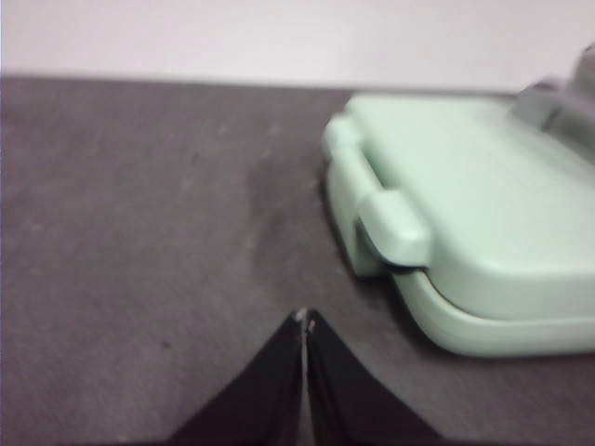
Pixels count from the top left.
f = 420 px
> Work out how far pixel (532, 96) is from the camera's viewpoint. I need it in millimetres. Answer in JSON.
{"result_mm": 334}
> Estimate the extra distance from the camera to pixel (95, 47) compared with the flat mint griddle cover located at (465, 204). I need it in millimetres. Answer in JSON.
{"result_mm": 383}
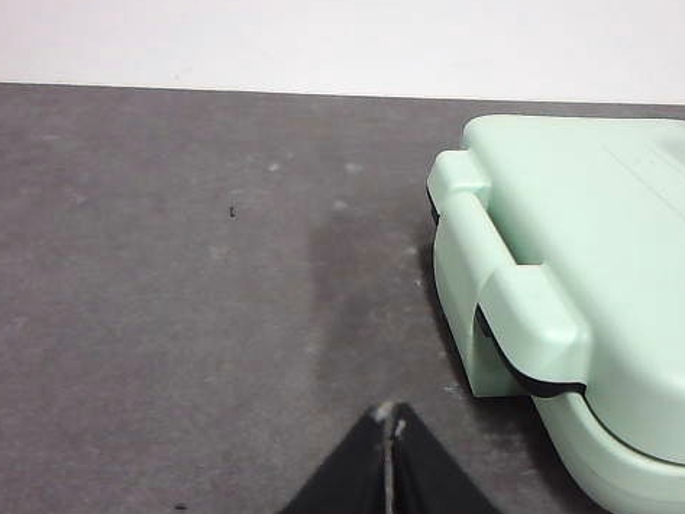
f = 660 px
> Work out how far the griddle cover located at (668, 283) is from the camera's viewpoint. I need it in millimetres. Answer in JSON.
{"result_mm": 237}
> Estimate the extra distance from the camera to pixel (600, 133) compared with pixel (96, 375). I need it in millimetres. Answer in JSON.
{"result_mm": 59}
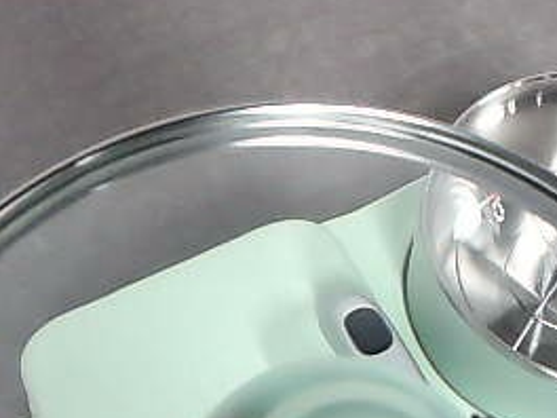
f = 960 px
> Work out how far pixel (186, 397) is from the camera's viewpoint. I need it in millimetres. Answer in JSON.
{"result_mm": 435}
